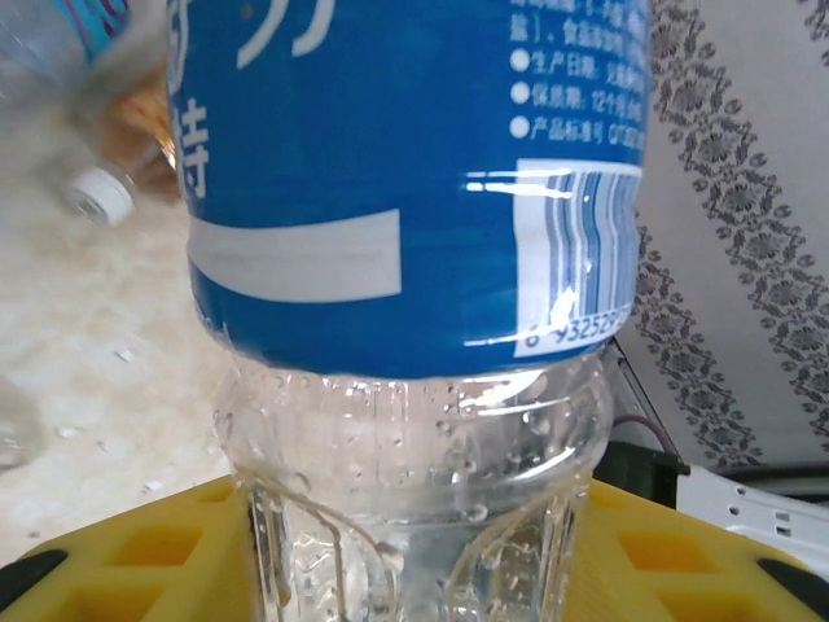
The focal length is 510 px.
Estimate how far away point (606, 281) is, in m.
0.068
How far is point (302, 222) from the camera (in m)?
0.060
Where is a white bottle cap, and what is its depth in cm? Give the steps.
Position in the image: (96, 193)
Edges: (85, 213), (117, 180)
Apparent size = sqrt((117 - 85)**2 + (213 - 180)**2) = 46 px
Real size ~ 2.6 cm
Distance = focal length * real size / apparent size = 510 * 2.6 / 46 = 28.8 cm
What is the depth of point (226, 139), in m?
0.063
